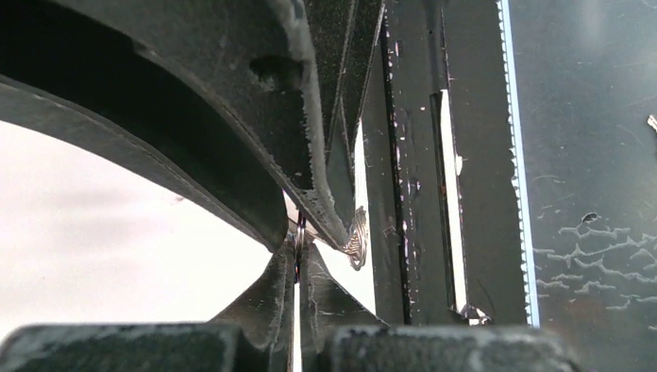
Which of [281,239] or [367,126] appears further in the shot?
[367,126]

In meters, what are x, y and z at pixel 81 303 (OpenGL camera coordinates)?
(-0.307, -0.146, -0.476)

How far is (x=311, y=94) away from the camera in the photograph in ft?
0.204

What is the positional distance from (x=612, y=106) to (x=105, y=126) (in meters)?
0.490

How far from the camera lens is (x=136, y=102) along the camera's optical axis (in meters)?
0.073

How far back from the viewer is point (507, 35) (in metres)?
0.444

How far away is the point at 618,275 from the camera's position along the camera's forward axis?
1.368 ft

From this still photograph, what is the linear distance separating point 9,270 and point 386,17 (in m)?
0.558

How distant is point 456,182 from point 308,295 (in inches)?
14.74

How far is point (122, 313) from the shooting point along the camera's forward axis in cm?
47.0

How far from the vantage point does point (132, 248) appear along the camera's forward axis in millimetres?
474

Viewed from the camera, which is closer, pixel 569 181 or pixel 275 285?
pixel 275 285

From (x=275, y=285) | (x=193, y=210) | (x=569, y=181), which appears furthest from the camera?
(x=193, y=210)

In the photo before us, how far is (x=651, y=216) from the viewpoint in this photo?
41.8 centimetres

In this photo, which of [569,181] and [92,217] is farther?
[92,217]

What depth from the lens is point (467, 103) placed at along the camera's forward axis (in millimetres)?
443

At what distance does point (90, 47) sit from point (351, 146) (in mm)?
72

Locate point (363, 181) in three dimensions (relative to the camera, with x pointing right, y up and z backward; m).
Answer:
(0.038, 0.004, -0.455)

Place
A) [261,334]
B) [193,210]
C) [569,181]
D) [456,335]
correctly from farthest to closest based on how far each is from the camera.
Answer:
[193,210]
[569,181]
[261,334]
[456,335]

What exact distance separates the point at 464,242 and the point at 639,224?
16.7 cm

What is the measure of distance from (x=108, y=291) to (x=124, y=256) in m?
0.048

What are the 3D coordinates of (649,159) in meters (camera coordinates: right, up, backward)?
(0.318, 0.026, -0.422)

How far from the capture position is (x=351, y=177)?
0.118 meters
